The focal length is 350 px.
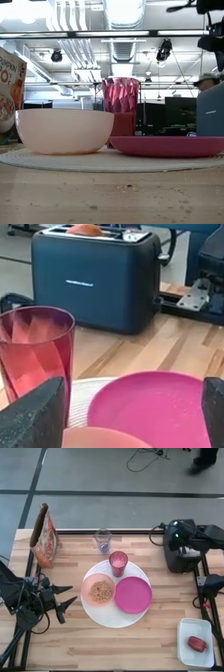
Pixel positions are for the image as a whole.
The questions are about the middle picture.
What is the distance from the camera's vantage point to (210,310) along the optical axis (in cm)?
74.0

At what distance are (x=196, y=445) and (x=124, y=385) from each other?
0.130 m

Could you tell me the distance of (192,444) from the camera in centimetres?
42.6

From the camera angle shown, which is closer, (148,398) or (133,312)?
(148,398)

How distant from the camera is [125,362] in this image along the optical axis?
59.9 cm

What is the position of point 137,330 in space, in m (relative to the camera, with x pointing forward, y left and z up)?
(0.675, -0.048, 0.011)

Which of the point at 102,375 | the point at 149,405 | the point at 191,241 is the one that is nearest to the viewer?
the point at 149,405

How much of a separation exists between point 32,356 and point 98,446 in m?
0.113

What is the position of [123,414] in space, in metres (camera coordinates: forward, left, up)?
(0.468, -0.015, -0.104)

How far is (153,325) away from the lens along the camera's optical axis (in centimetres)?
72.1

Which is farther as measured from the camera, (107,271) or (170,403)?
(107,271)

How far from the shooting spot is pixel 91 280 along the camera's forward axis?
2.101 feet

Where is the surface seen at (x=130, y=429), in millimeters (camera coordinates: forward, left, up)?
(446, -24, -118)

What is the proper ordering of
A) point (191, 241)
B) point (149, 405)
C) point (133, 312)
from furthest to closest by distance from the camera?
point (191, 241) → point (133, 312) → point (149, 405)

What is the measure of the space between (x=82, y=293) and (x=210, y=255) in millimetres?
255

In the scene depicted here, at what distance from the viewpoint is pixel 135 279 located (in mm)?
619

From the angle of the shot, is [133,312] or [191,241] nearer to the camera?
[133,312]

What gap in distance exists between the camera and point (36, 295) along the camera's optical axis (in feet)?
2.309

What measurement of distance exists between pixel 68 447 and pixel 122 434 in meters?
0.057

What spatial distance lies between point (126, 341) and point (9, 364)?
13.24 inches

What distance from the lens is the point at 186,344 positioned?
0.663 m

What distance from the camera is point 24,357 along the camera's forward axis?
0.345m

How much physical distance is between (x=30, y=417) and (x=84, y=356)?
538mm
